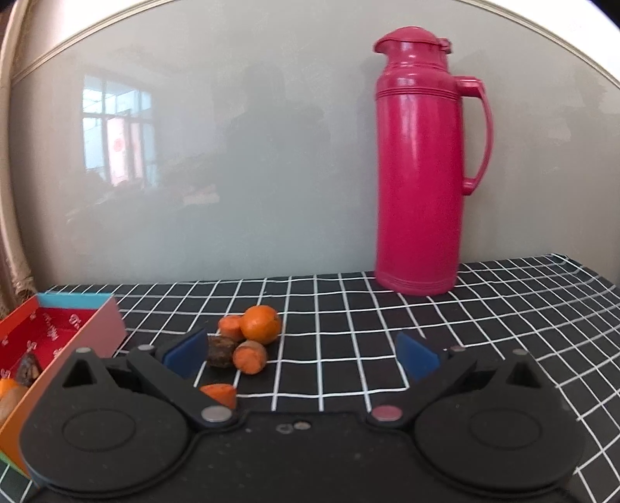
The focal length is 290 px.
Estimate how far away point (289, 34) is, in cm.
36.3
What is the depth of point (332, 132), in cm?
42.5
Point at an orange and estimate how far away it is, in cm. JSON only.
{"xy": [261, 325], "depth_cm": 28.6}
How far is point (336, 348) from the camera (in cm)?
29.3
